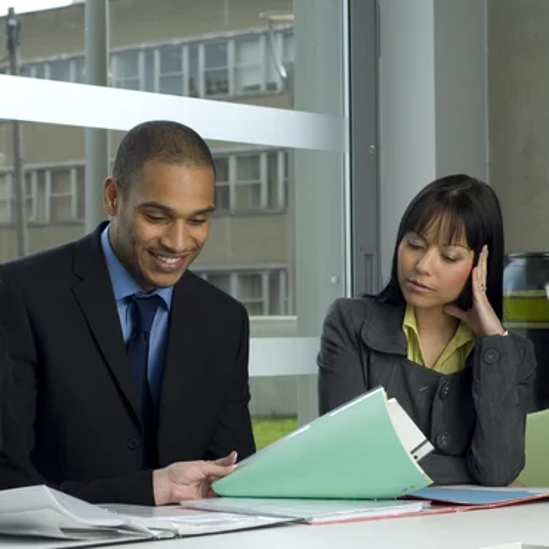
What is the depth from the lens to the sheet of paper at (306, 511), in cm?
202.0
